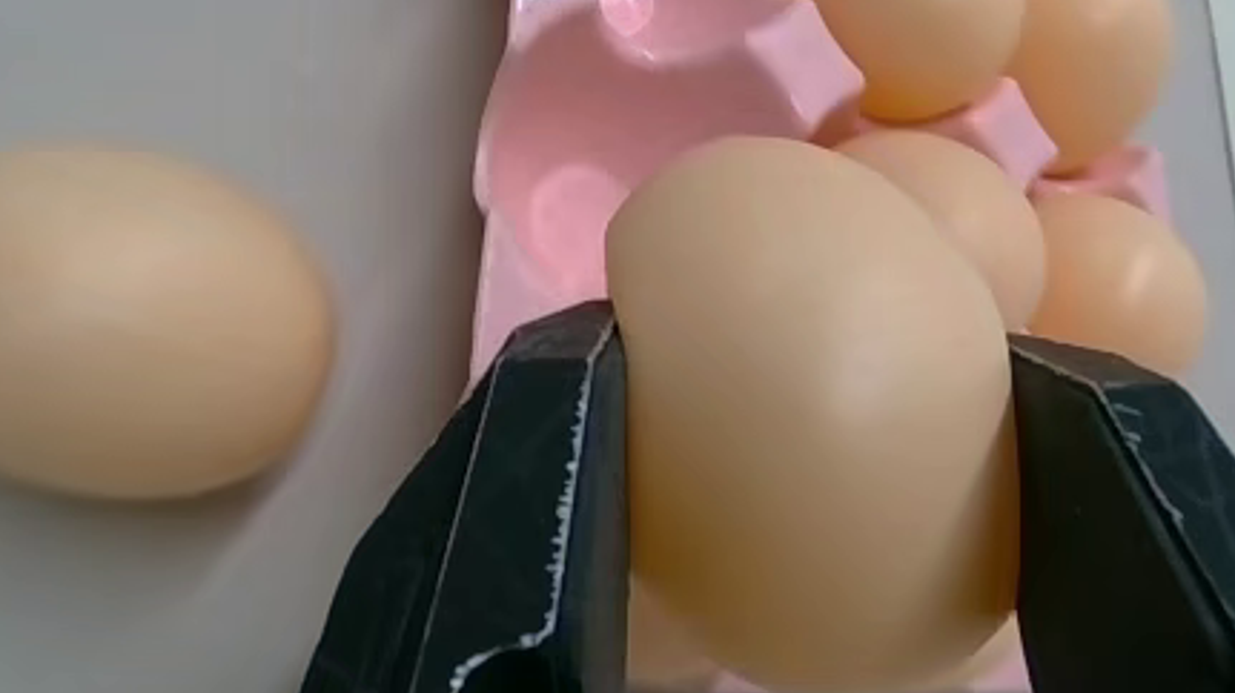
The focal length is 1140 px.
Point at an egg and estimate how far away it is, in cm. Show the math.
Pixel: (87, 316)
Endpoints: (75, 493), (102, 150)
Size in the image = √((102 − 75)² + (493 − 150)²) = 344 px
Real size ≈ 3.6 cm
Distance from the camera = focal length × real size / size in the image = 1140 × 3.6 / 344 = 11.9 cm
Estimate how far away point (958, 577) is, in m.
0.09
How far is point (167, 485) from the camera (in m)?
0.12
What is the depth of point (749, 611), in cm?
8.8
